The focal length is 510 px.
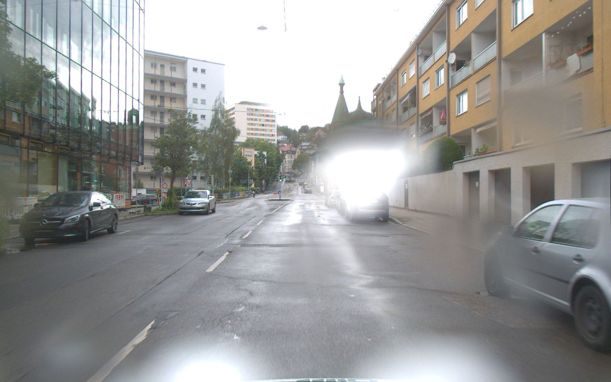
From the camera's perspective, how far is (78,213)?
15210 mm

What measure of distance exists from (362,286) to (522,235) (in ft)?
9.11

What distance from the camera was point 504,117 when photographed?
26.8m

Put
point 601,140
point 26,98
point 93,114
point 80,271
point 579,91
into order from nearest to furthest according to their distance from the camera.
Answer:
point 80,271, point 26,98, point 601,140, point 579,91, point 93,114

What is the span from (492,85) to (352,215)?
35.6ft

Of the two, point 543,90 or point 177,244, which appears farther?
point 543,90

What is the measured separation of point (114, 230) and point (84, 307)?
11659 mm

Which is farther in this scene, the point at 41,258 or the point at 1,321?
the point at 41,258

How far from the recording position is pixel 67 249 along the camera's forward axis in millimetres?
13790

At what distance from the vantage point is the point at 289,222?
23099mm

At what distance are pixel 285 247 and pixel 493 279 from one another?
6.84m

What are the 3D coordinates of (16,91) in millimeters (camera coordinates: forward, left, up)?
(11596, 6627, 2067)

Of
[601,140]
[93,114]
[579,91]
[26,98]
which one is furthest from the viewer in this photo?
[93,114]

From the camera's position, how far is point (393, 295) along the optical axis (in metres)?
7.82

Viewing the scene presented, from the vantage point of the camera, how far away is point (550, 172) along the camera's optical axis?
16.1 metres

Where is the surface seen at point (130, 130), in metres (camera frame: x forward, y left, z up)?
(35.28, 12.37, 3.73)

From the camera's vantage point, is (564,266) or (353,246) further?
(353,246)

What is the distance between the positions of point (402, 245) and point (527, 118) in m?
16.0

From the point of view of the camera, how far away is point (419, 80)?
149 ft

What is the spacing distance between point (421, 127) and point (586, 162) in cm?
3214

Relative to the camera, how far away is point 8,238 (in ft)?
40.9

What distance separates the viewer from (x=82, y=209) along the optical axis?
1565 cm

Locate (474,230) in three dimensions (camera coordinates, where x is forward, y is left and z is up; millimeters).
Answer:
(18536, -5899, -1471)
